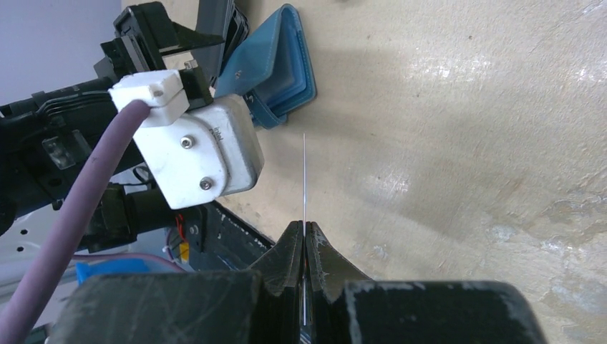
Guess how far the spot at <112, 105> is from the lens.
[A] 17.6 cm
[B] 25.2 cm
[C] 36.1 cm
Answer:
[A] 17.6 cm
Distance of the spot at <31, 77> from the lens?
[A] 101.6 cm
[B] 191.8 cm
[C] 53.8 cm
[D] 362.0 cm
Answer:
[C] 53.8 cm
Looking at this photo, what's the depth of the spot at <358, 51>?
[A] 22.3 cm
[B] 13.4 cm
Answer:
[A] 22.3 cm
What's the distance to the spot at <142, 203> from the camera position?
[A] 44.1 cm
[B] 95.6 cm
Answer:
[A] 44.1 cm
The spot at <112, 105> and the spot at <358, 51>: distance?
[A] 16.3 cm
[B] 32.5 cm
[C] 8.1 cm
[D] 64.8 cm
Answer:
[A] 16.3 cm
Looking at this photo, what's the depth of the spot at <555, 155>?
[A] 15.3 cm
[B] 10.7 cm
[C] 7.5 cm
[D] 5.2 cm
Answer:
[A] 15.3 cm
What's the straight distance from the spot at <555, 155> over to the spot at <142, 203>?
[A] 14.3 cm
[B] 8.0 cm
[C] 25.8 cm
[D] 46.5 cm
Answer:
[D] 46.5 cm
